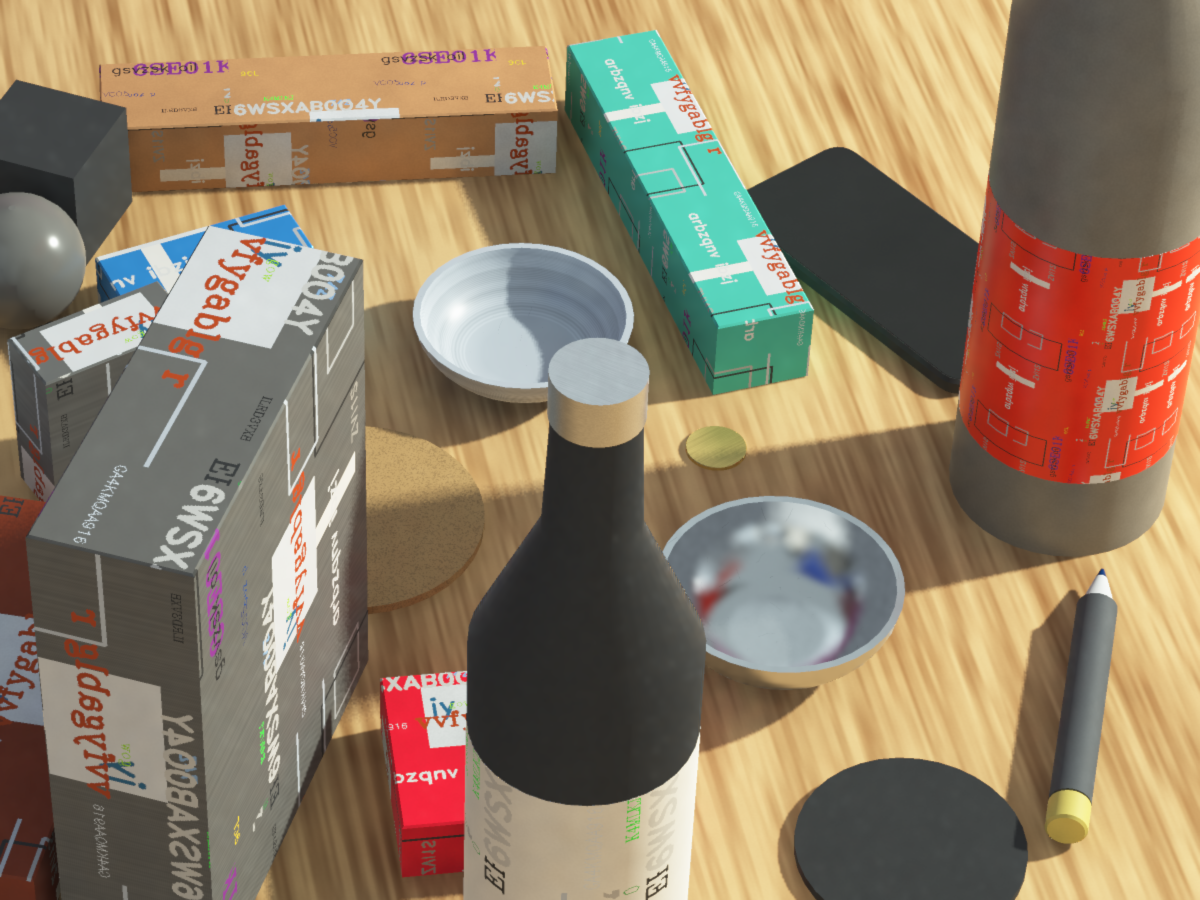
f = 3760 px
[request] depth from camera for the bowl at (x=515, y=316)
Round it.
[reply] about 5 feet
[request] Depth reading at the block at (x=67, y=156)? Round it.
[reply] about 5 feet
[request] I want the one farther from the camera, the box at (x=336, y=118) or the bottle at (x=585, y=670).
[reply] the box
